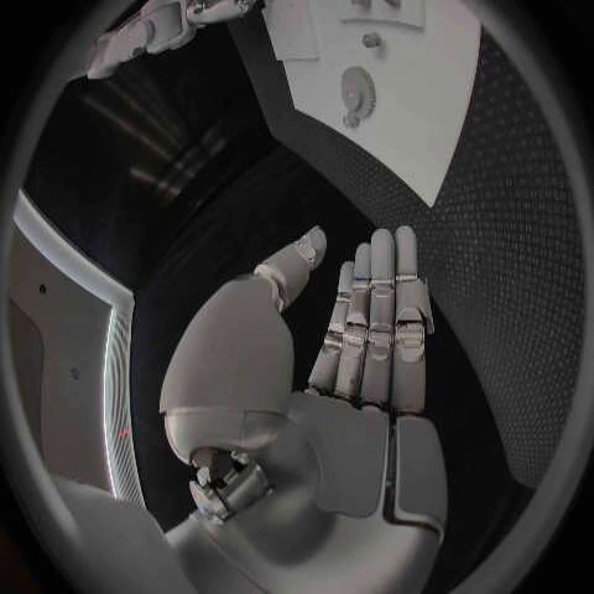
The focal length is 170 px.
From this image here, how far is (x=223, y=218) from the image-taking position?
1.31 metres

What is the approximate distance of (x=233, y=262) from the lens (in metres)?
1.13

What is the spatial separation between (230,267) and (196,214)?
2.725ft

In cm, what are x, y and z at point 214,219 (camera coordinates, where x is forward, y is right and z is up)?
(134.0, -75.9, 56.6)

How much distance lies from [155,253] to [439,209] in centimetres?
215.9

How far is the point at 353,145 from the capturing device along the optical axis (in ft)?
0.84

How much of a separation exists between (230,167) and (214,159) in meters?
0.18

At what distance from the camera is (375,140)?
0.20 m

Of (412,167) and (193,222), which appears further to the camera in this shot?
(193,222)

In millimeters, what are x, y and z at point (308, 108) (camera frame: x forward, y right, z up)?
(291, 20, 345)

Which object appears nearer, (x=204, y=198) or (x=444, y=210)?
(x=444, y=210)

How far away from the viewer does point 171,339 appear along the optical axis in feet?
3.43

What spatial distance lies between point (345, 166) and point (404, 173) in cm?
16.5

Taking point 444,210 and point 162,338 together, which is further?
point 162,338

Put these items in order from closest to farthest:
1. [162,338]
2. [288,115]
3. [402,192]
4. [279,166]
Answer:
[402,192], [288,115], [162,338], [279,166]

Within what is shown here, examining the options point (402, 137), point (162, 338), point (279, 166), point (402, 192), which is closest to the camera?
point (402, 137)

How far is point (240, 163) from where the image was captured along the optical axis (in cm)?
143.7

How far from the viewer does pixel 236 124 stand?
45.17 inches

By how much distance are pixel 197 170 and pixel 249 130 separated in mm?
564

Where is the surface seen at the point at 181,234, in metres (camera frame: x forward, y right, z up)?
(1.418, -1.194, 0.521)

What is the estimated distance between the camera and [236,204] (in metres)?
1.33

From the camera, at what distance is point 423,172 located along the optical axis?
0.521 ft

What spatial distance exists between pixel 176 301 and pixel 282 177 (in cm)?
120.9
